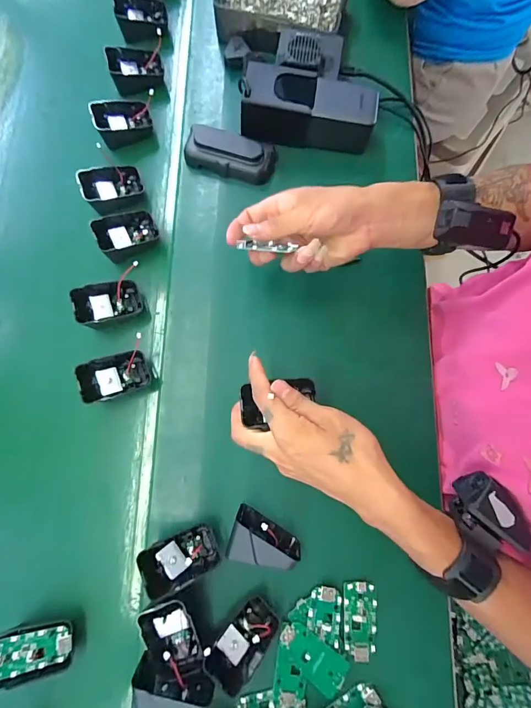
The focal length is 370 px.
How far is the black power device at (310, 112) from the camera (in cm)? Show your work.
Edges: (242, 96), (375, 123)
Actual size: about 16.2 cm
Apparent size = sqrt((375 - 242)^2 + (123 - 96)^2) = 136 px
Distance = focal length * actual size / apparent size = 370 * 16.2 / 136 = 44.1 cm
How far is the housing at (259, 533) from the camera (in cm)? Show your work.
Edges: (231, 532), (300, 551)
Actual size: about 6.9 cm
Apparent size = sqrt((300 - 231)^2 + (551 - 532)^2) = 72 px
Distance = focal length * actual size / apparent size = 370 * 6.9 / 72 = 35.5 cm
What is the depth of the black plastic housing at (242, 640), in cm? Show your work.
Edges: (271, 608), (216, 679)
Actual size: about 8.0 cm
Apparent size = sqrt((271 - 216)^2 + (679 - 608)^2) = 90 px
Distance = focal length * actual size / apparent size = 370 * 8.0 / 90 = 32.9 cm
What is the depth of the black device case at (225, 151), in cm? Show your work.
Edges: (186, 141), (274, 169)
Actual size: about 11.2 cm
Apparent size = sqrt((274 - 186)^2 + (169 - 141)^2) = 92 px
Distance = focal length * actual size / apparent size = 370 * 11.2 / 92 = 45.0 cm
